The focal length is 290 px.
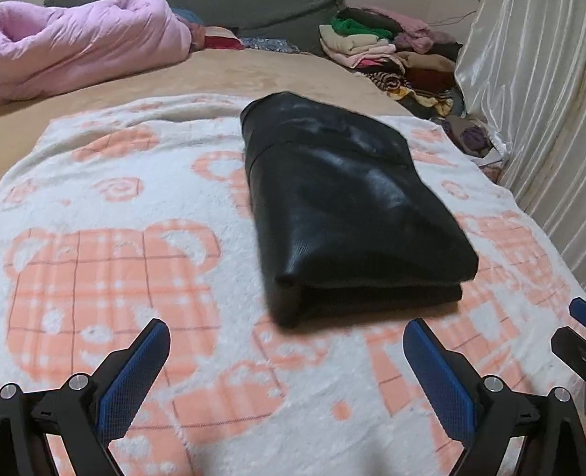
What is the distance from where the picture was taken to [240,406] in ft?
0.545

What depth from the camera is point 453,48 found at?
4.839ft

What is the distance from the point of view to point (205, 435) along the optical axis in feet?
0.476

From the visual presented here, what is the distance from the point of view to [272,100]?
35.5cm

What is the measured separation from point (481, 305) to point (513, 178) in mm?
1621

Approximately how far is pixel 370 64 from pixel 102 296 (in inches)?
68.89

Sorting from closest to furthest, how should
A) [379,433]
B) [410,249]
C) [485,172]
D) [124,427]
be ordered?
[124,427]
[379,433]
[410,249]
[485,172]

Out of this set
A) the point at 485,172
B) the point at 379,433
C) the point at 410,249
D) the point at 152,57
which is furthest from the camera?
the point at 485,172

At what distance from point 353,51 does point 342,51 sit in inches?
3.48

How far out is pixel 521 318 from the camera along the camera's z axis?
268 mm

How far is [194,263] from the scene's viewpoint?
25.1 cm

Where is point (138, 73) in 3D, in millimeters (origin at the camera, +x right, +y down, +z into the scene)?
(-513, -561, 742)

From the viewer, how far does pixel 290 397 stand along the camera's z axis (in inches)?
7.03

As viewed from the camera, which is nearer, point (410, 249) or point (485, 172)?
point (410, 249)

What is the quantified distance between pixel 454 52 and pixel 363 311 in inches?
85.47

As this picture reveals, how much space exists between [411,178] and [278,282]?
0.189m

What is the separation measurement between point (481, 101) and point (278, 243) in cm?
200.1

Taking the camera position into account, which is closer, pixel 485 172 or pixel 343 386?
pixel 343 386

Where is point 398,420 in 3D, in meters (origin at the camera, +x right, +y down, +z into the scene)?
(0.081, 0.138, 0.175)

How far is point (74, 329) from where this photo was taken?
6.68 inches

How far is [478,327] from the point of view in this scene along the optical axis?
253 millimetres

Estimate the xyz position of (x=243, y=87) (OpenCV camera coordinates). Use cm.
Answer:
(-13.3, -42.0, 71.2)

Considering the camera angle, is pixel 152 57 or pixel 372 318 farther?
pixel 152 57
